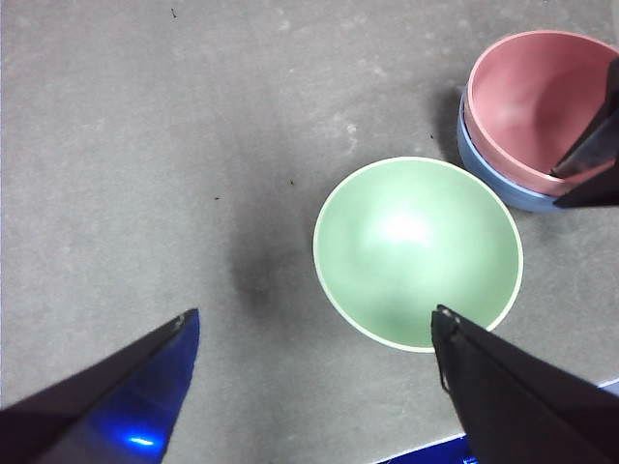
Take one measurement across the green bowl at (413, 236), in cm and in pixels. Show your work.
Physical span ≈ 15.0 cm
Edge pixels: (323, 287), (510, 217)
Span in the image = √((510 - 323)² + (287 - 217)²) = 200 px
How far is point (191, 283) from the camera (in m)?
0.39
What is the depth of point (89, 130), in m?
0.46
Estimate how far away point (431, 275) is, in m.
0.37
